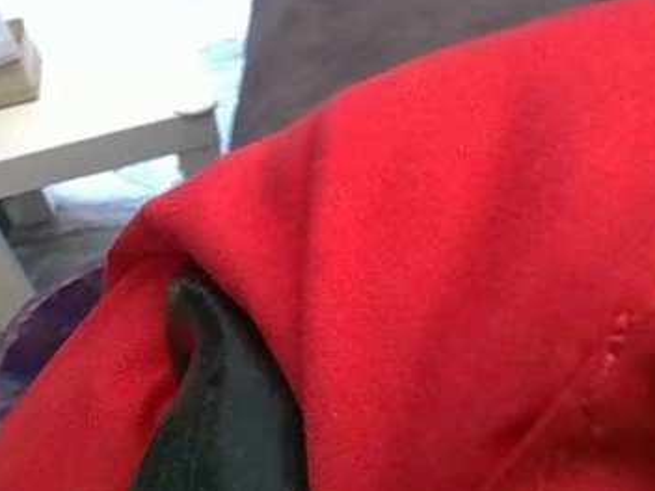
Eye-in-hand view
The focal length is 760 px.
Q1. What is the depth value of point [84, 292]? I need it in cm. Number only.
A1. 70.6

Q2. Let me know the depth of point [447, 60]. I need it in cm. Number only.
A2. 7.8

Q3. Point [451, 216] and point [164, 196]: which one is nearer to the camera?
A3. point [451, 216]

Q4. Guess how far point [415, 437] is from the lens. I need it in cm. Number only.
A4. 5.8

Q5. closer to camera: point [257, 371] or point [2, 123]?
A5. point [257, 371]

